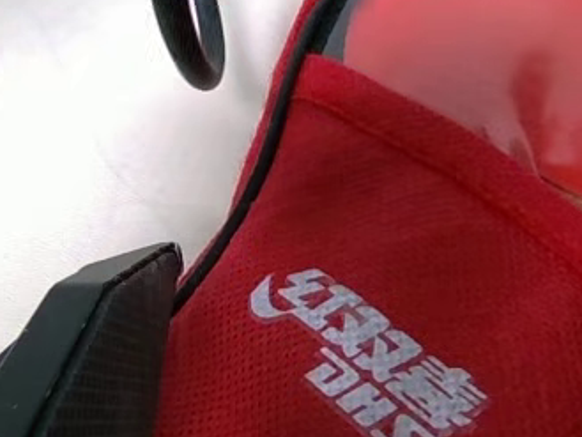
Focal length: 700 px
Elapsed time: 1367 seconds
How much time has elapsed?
The elapsed time is 1367 seconds.
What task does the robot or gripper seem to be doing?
Handling a fabric sports bag
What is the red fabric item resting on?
The red fabric item is on a white surface.
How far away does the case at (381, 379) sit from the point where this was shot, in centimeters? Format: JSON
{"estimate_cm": 9.6}
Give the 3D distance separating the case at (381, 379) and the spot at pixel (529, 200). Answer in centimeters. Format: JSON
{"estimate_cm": 3.3}
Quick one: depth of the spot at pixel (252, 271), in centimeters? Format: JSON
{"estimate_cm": 10.6}
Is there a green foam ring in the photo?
No, there is no green foam ring in view.
